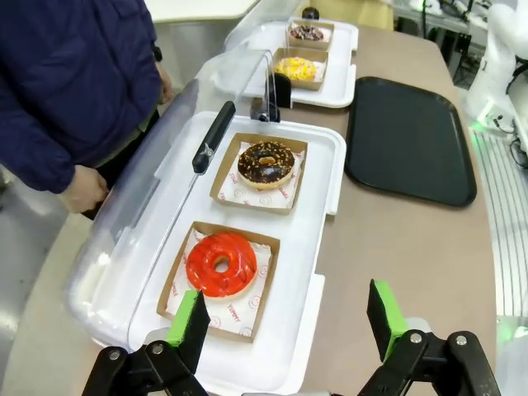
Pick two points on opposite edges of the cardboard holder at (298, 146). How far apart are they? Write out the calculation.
Physical span ~ 13.6 cm
Opposite edges: (220, 165), (301, 179)
Apparent span = sqrt((301 - 220)**2 + (179 - 165)**2) = 82 px
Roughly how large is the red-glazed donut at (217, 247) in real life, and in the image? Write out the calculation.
Physical span ~ 9.3 cm
Opposite edges: (186, 265), (256, 265)
Apparent span = 256 - 186 = 70 px
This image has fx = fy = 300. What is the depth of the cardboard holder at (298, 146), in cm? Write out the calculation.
Distance = focal length * physical span / apparent span = 300 * 13.6 / 82 = 49.8 cm
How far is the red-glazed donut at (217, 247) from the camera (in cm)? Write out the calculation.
Distance = focal length * physical span / apparent span = 300 * 9.3 / 70 = 39.9 cm
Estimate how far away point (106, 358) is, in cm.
8.3
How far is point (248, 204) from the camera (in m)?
0.442
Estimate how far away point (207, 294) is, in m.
0.365
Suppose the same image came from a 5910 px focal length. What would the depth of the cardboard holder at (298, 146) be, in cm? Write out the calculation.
Distance = focal length * physical span / apparent span = 5910 * 13.6 / 82 = 980.2 cm
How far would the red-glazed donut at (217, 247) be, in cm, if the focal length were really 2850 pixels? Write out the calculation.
Distance = focal length * physical span / apparent span = 2850 * 9.3 / 70 = 378.6 cm
